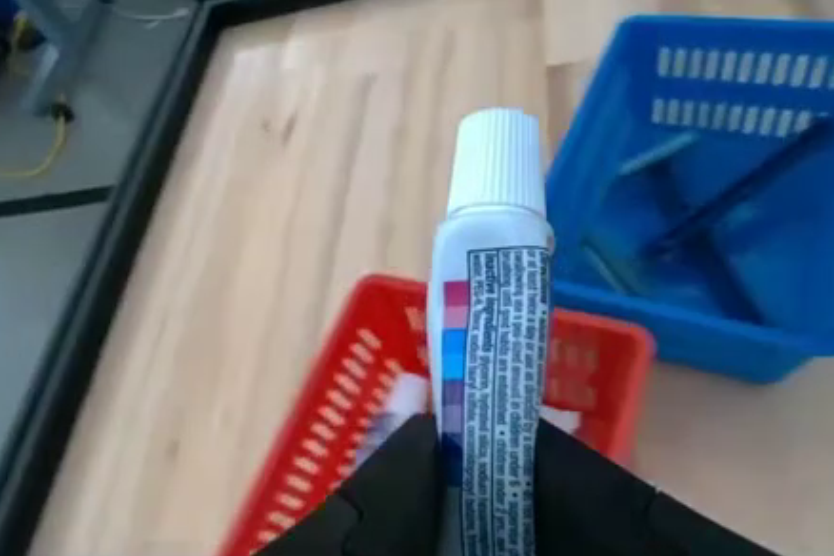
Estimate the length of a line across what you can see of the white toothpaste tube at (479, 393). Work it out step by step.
Physical span ≈ 1.6 cm
Endpoints: (433, 393), (541, 393)
Span in pixels = 541 - 433 = 108 px
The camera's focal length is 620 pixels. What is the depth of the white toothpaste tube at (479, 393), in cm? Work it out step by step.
Distance = focal length · physical span / span in pixels = 620 · 1.6 / 108 = 9.2 cm
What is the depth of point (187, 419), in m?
0.298
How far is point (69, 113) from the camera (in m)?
2.104
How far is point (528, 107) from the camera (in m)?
0.345
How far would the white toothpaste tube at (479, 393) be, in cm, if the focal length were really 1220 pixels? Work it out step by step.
Distance = focal length · physical span / span in pixels = 1220 · 1.6 / 108 = 18.1 cm
